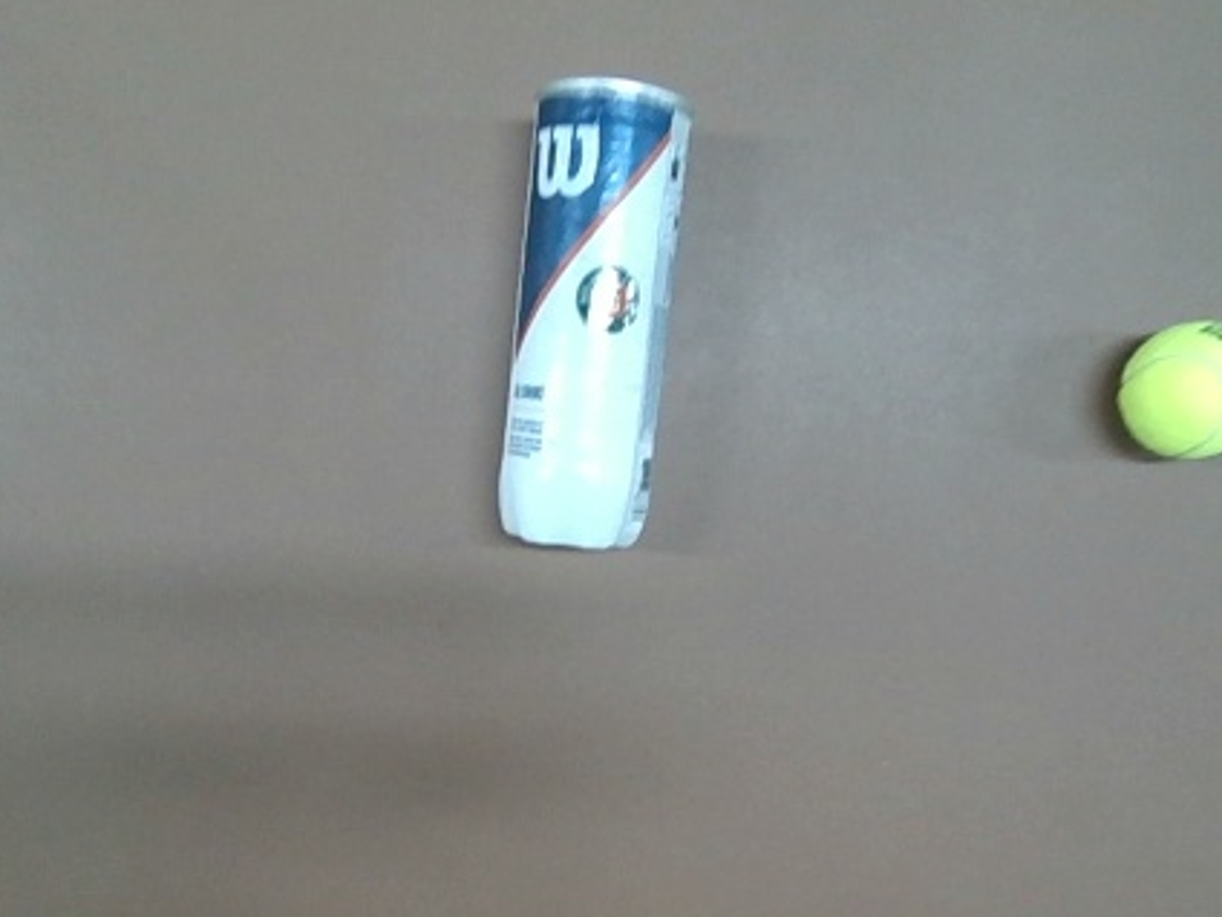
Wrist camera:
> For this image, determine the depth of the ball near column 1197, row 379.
53.6 cm.
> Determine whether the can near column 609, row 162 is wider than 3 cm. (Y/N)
Y.
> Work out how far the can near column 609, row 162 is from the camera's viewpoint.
49.5 cm.
